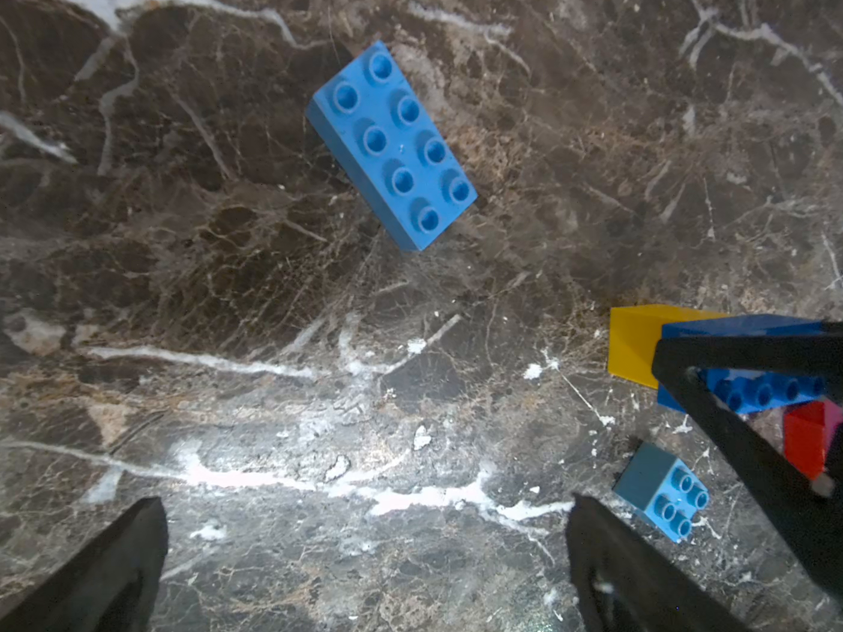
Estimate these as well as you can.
What is the depth value of the yellow brick at x=636, y=322, in centimetres?
Answer:
19.1cm
Along the approach vector, what's the offset from the TCP to the small blue brick at x=660, y=487, in centimetres?
Answer:
7.7cm
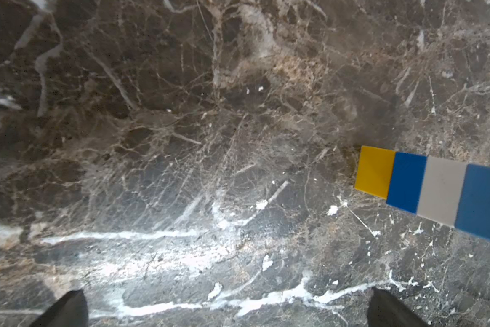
What is the depth value of the blue block at x=408, y=164, in centimetres?
Answer:
17.1cm
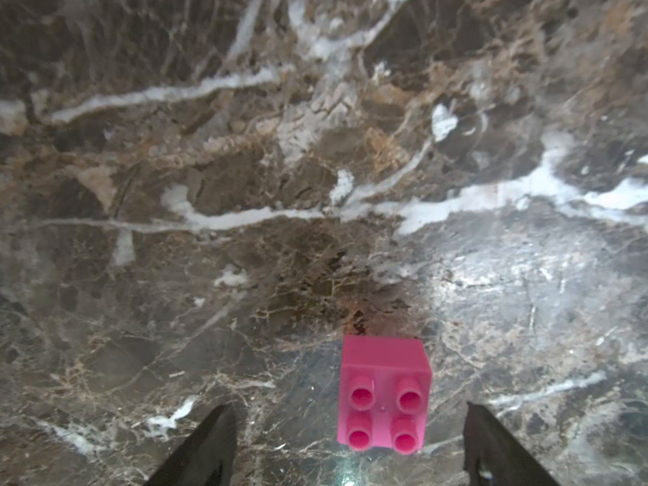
What is the depth value of the pink brick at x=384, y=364, in centimetres?
Answer:
10.2cm
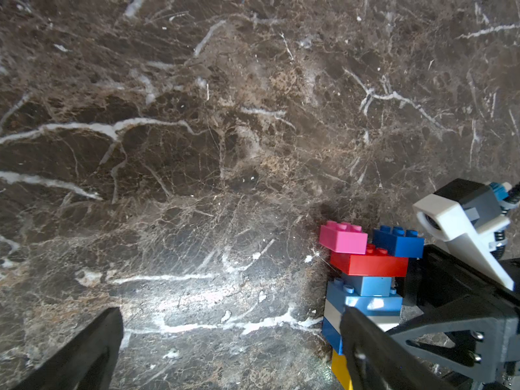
What is the depth value of the pink square brick, in centimetres?
Answer:
21.1cm
